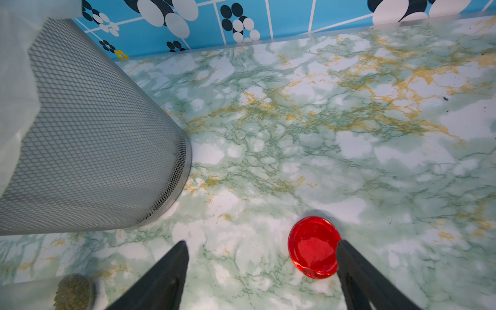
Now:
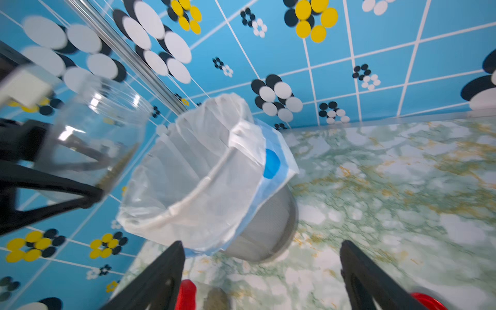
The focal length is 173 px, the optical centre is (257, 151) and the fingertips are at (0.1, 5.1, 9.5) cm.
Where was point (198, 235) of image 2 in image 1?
out of view
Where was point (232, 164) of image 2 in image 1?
out of view
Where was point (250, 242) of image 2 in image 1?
[96, 208]
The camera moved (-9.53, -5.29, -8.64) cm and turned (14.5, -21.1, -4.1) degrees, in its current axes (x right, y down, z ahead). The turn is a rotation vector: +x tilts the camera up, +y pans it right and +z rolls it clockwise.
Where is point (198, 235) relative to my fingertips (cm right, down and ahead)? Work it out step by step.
Match in image 1: out of view, so can't triangulate
Depth: about 22.2 cm
Right of the camera: about -7.6 cm
Down from the camera: about 10.0 cm
From the fingertips = (right, down, depth) - fingertips = (-7.6, 10.0, 22.2) - (0.1, 5.1, 9.5) = (-7.7, 4.9, 12.7) cm
Between the fingers? no
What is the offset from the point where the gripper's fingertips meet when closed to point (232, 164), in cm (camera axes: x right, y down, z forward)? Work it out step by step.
Match in image 1: out of view, so can't triangulate
Depth: about 20.3 cm
Right of the camera = (x - centre x) * depth / focal length = (232 - 257) * 20.3 / 173 = -2.9 cm
Down from the camera = (y - centre y) * depth / focal length = (164 - 151) * 20.3 / 173 = 1.5 cm
From the fingertips = (right, down, depth) - fingertips = (-2.9, 1.5, 20.3) - (0.1, 5.1, 9.5) = (-3.0, -3.6, 10.8) cm
Between the fingers? no
